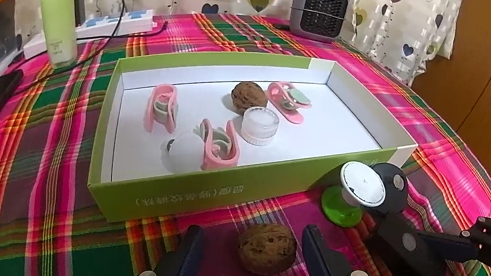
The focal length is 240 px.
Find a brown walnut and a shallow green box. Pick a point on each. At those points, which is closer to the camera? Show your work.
Brown walnut: at (249, 95), depth ≈ 18.5 cm
Shallow green box: at (214, 193), depth ≈ 12.7 cm
Depths: 12.7 < 18.5
Closer: shallow green box
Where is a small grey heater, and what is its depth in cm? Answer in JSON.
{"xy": [319, 10], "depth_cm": 37.4}
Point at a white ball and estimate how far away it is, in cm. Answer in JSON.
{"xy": [185, 153], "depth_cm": 13.8}
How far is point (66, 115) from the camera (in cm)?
16.8
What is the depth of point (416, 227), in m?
0.155
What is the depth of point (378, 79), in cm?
36.1
